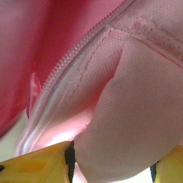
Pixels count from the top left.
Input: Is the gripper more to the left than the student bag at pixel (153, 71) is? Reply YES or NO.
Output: YES
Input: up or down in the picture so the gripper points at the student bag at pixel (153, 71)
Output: up
